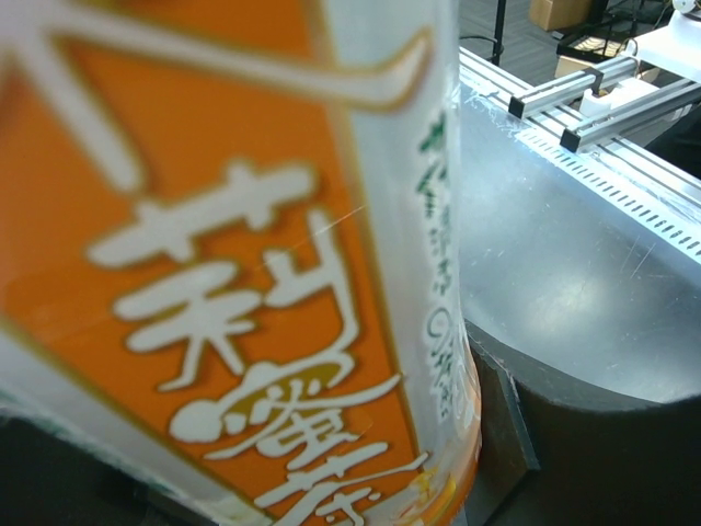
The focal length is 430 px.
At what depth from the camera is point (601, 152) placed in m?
0.63

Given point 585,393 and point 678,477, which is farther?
point 585,393

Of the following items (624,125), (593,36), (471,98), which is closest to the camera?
(624,125)

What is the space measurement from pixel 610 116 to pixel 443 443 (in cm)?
71.6

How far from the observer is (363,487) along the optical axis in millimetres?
80

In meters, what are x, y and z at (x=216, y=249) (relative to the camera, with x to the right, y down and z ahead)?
(-0.016, -0.002, 0.052)

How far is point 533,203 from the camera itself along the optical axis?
0.57 m

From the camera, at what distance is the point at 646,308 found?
1.467 ft

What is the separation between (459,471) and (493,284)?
42.0cm

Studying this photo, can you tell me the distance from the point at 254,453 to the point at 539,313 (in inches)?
17.42

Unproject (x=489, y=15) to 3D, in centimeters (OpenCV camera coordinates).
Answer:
(87.1, -158.0, 269.8)

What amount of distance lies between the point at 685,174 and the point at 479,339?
0.65 meters

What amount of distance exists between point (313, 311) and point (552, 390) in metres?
0.05

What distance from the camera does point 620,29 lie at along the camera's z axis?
2336mm

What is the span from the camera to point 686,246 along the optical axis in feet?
1.64

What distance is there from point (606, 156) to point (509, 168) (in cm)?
14.3

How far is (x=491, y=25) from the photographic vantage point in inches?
102.86

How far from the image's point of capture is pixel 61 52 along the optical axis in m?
0.04

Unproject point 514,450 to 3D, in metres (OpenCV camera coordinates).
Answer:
(0.029, 0.033, 0.076)

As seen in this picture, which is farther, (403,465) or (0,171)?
(403,465)

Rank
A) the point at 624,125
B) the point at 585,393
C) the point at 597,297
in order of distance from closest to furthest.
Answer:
the point at 585,393, the point at 597,297, the point at 624,125

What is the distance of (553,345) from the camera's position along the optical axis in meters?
0.43
